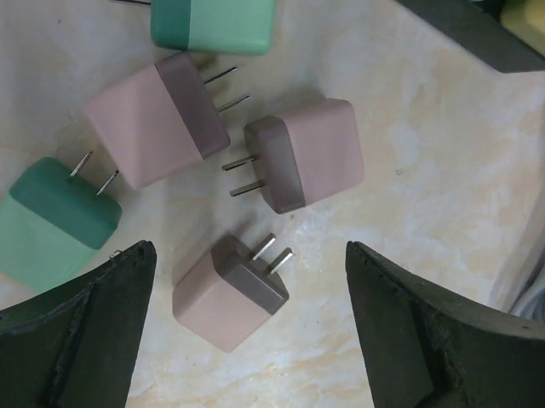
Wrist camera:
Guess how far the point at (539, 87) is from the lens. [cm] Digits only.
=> 21.1
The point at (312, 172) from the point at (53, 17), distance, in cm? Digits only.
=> 12.3
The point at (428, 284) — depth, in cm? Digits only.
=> 10.3
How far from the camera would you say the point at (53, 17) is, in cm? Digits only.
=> 14.0
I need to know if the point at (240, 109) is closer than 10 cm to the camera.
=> No.
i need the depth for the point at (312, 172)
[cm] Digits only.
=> 16.2
